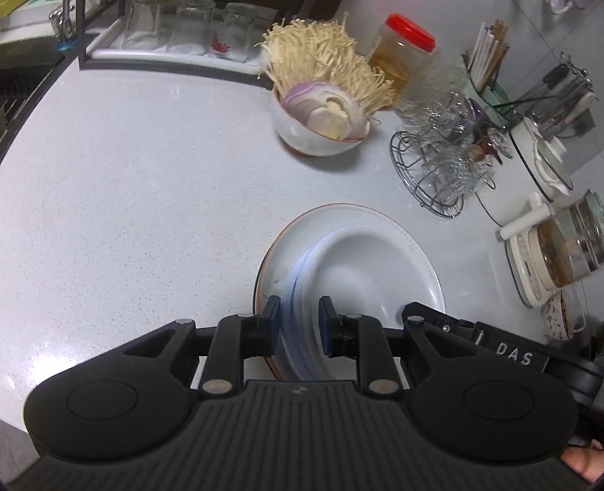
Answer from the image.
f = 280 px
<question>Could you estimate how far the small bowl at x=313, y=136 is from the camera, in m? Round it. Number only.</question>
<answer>0.26</answer>
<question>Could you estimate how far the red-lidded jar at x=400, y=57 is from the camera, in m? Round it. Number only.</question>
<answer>0.37</answer>
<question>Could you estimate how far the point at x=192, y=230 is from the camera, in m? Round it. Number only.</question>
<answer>0.23</answer>
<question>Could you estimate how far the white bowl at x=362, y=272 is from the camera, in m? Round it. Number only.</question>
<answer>0.21</answer>
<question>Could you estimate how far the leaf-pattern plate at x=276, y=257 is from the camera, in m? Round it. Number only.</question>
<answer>0.19</answer>
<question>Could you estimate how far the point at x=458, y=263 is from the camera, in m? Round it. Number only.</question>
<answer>0.37</answer>
